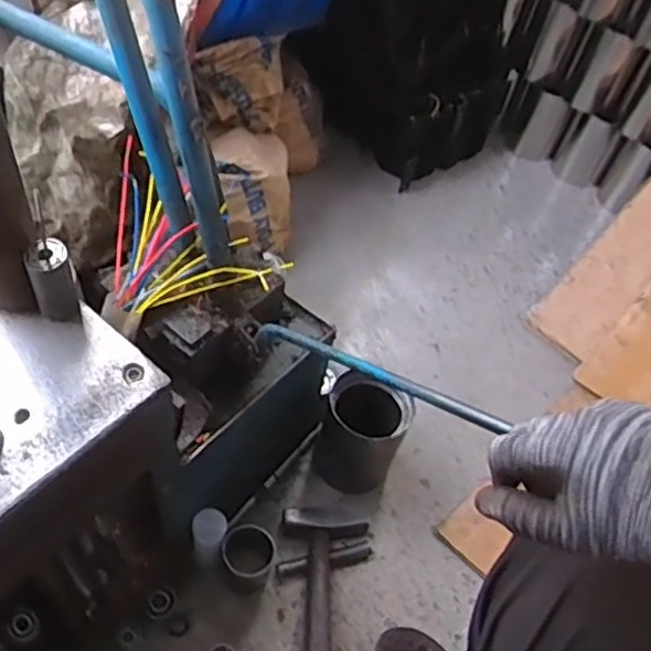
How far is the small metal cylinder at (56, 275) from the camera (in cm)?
64.0
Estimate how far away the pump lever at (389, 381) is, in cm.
63.0
